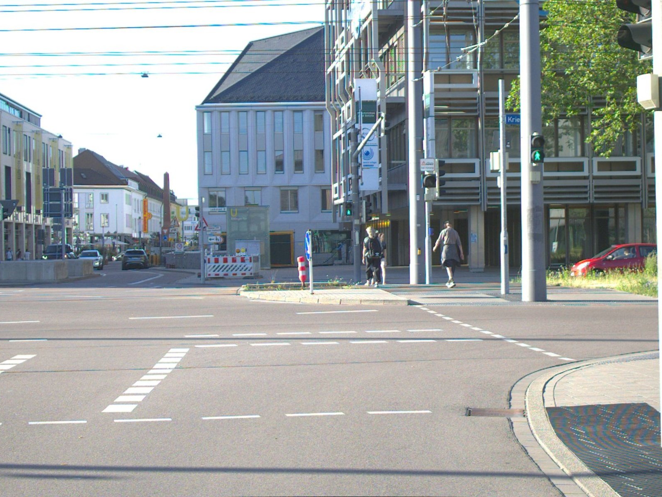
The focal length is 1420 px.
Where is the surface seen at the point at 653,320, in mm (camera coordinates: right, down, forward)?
(5379, 1196, 23595)

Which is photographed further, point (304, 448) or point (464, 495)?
point (304, 448)

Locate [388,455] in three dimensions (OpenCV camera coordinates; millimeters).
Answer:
(393, 1412, 9758)

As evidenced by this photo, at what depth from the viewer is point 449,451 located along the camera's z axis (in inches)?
391

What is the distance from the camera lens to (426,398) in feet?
42.7

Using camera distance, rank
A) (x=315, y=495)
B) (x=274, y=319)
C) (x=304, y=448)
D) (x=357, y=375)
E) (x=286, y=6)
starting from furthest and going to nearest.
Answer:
(x=286, y=6) > (x=274, y=319) > (x=357, y=375) > (x=304, y=448) > (x=315, y=495)

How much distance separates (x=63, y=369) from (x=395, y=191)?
49677 mm

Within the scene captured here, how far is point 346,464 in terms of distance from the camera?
9460 mm

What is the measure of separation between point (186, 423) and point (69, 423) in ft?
3.04

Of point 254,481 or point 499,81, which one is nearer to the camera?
point 254,481

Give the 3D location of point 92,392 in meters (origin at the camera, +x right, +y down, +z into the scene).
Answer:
(-2.29, 1.37, 13.64)

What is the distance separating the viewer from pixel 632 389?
44.2 ft

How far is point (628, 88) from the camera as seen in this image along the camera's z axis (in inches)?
2383

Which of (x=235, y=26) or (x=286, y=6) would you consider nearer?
(x=286, y=6)

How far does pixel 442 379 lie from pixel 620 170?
5277cm

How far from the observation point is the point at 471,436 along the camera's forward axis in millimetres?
10749

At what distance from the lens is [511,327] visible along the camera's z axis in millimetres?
22276

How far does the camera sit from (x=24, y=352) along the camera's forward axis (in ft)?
60.3

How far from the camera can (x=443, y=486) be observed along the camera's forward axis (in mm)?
8605

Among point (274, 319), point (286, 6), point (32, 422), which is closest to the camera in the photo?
point (32, 422)

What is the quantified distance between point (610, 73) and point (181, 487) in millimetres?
51098

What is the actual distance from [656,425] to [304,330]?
10.9 meters

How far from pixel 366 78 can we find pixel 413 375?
60852 millimetres
